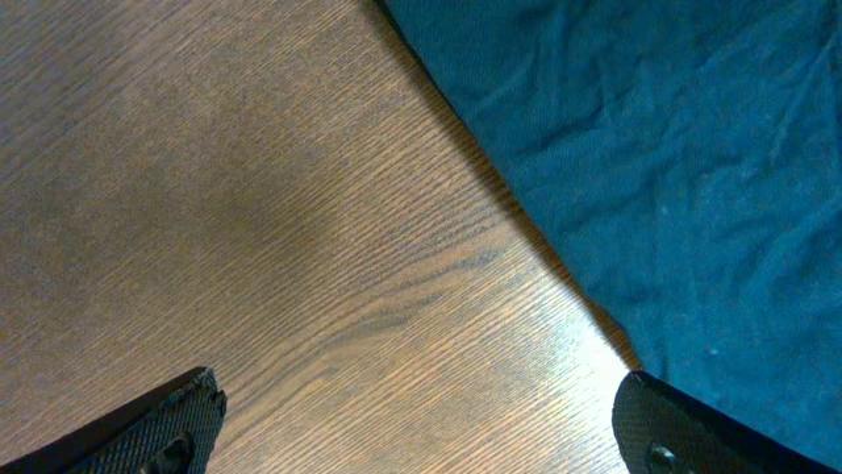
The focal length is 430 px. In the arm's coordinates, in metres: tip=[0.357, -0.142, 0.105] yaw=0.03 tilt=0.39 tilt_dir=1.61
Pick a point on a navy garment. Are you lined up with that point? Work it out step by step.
Navy garment: pixel (647, 109)
Where the gripper would land: (419, 298)
Error right in the picture: about 0.099 m
Error up in the picture: about 0.087 m
Picture right, in the arm's axes = (cos(yaw), sin(yaw)) = (cos(0.03), sin(0.03)) = (1.000, 0.030)
Picture up, in the arm's axes = (-sin(yaw), cos(yaw)) = (-0.030, 1.000)
Move = error right * picture right + error up * picture up = 0.099 * (1.000, 0.030) + 0.087 * (-0.030, 1.000) = (0.096, 0.090) m
Goal = tip + move = (0.357, -0.142) + (0.096, 0.090) = (0.453, -0.052) m
Length of the move = sqrt(0.096^2 + 0.090^2) = 0.132 m
Lined up (within 0.02 m)? 0.132 >= 0.02, so no
